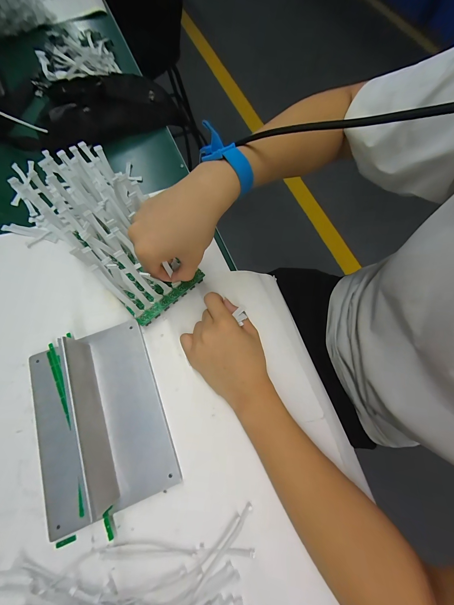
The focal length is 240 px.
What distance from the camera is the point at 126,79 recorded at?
482 mm

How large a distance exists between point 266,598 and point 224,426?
0.162 m

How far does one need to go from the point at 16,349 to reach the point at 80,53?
23.11 inches

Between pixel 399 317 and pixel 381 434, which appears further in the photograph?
pixel 381 434

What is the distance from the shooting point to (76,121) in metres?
0.427

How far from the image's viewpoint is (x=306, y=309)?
2.238 ft

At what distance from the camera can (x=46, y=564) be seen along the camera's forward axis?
9.70 inches

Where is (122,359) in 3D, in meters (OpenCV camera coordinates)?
(-0.134, 0.074, 0.310)

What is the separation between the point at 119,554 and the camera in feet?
0.819

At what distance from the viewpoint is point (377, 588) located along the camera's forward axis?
0.190 metres

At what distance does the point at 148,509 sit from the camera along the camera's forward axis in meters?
0.264

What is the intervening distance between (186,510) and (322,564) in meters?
0.141

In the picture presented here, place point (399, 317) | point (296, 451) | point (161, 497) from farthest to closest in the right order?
point (399, 317)
point (161, 497)
point (296, 451)

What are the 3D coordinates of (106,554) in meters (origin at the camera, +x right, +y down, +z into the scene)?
(-0.125, 0.261, 0.250)

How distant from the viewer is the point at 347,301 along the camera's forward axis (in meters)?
0.460

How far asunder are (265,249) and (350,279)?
1.754ft

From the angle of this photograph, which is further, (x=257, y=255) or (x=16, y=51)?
(x=257, y=255)

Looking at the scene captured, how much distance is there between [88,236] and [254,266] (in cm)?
81.9

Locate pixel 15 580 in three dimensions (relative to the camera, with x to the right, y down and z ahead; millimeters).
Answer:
(-212, 279, 241)

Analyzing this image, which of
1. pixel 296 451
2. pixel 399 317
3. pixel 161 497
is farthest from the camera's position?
pixel 399 317

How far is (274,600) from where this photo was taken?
243 mm

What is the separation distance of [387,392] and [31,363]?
46.6 centimetres
